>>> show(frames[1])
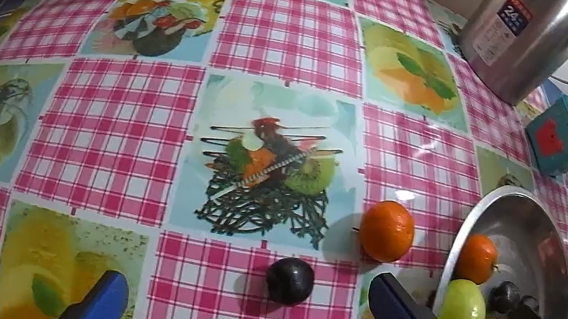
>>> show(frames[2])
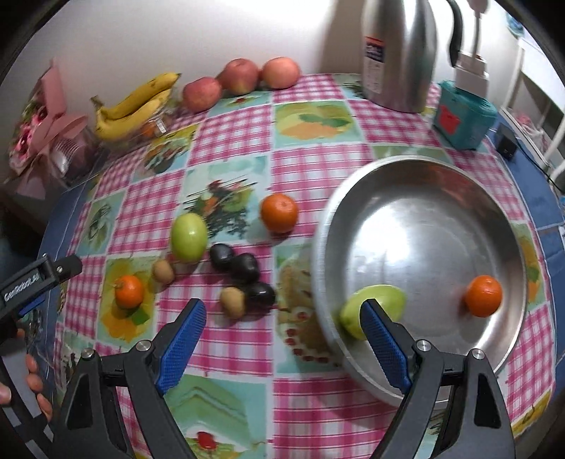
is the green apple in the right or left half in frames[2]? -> left
